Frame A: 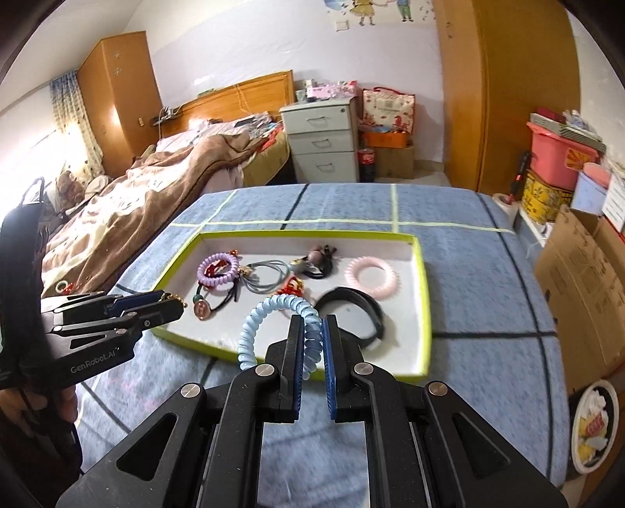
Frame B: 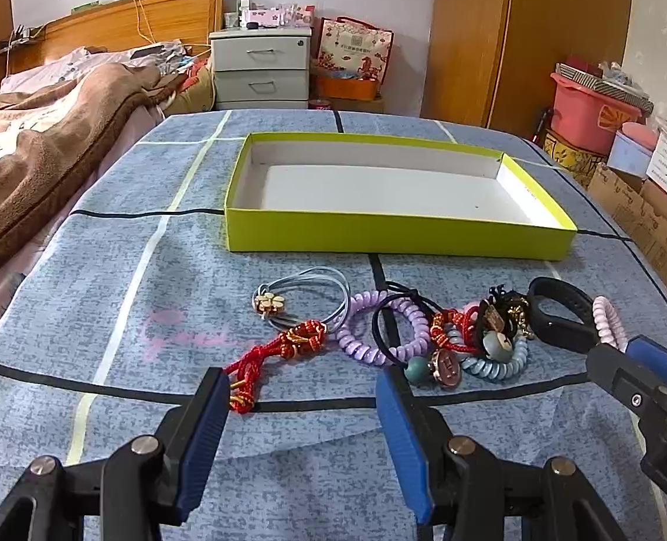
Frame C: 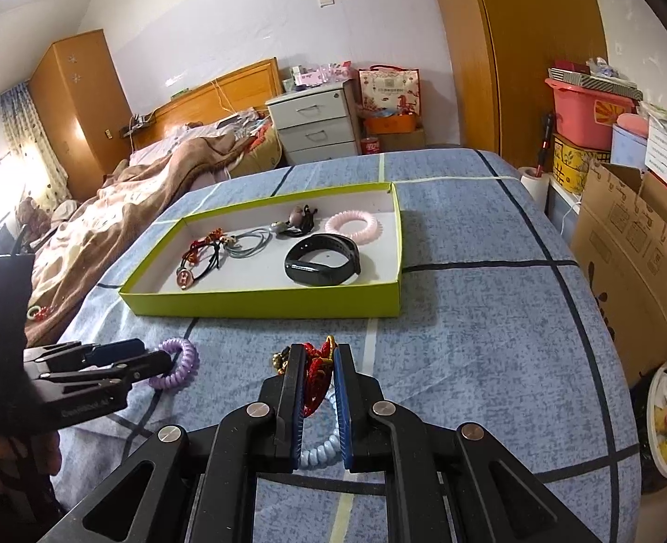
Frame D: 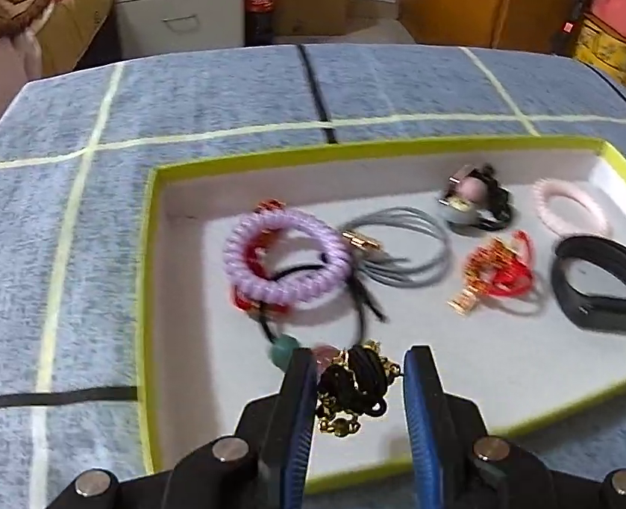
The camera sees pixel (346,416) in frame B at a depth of 15 cm.
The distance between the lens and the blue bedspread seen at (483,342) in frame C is 16 cm.
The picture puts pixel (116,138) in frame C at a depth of 167 cm.
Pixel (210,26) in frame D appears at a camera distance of 121 cm.
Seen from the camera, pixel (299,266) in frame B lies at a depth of 23 cm.
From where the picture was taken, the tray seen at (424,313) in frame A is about 17 cm away.
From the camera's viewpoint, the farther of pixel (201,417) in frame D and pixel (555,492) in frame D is pixel (201,417) in frame D.
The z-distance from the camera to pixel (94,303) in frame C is 29 cm.
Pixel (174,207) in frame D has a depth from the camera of 22 cm.
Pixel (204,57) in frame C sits 145 cm from the camera.
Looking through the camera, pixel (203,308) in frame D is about 20 cm away.
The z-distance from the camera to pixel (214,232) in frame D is 22 cm.
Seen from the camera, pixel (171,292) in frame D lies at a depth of 20 cm.
